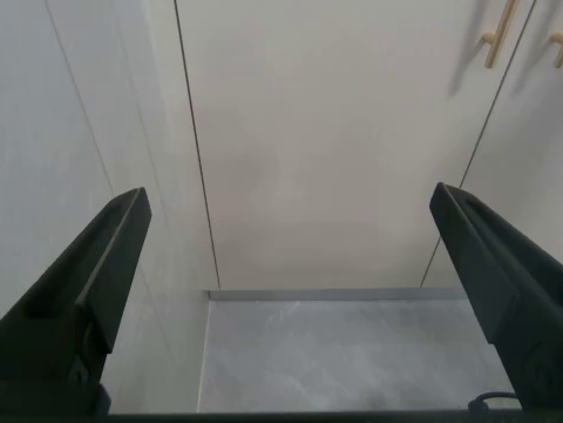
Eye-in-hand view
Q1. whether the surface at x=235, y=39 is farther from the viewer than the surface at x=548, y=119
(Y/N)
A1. N

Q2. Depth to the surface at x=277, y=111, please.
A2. ~19.9 inches

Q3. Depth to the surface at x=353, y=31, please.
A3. ~17.4 inches

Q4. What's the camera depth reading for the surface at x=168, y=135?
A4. ~19.8 inches

